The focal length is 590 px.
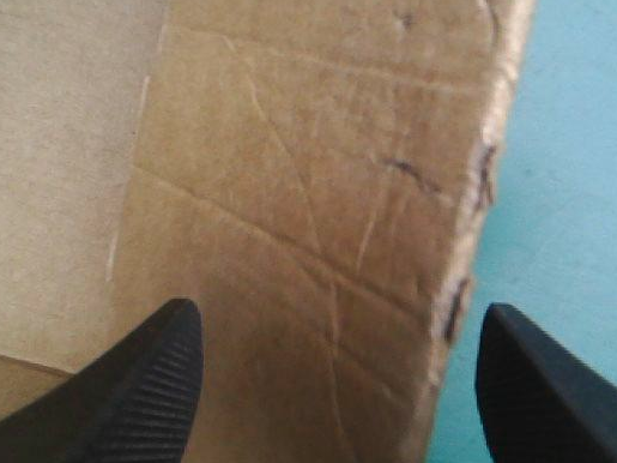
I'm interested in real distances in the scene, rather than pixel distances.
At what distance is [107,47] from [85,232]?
6.5 cm

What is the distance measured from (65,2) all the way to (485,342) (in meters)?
0.174

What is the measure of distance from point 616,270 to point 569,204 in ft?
0.088

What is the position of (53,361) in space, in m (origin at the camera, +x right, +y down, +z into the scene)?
(-0.093, 0.047, 0.227)

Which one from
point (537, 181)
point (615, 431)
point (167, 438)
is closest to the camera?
point (615, 431)

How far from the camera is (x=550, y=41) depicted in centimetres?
18.6

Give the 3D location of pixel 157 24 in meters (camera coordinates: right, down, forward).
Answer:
(-0.051, -0.070, 0.198)

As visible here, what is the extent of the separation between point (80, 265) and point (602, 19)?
196 mm

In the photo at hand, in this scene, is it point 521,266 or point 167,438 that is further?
point 521,266

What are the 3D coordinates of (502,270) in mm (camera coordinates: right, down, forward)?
(66, 13, 201)

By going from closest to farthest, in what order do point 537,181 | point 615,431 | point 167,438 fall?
point 615,431 → point 167,438 → point 537,181

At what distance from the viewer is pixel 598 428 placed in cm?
7.7

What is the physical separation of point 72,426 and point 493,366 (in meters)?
0.072

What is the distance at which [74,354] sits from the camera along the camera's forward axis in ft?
0.738

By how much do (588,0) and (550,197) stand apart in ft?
0.210

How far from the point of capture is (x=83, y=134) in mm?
209

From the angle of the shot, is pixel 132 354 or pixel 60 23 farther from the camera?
pixel 60 23

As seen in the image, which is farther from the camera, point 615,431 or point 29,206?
point 29,206

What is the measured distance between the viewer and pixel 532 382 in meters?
0.094

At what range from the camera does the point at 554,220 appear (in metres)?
0.195

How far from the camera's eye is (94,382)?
8.9cm

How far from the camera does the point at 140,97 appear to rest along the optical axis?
203 mm

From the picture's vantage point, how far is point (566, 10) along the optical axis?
0.602ft
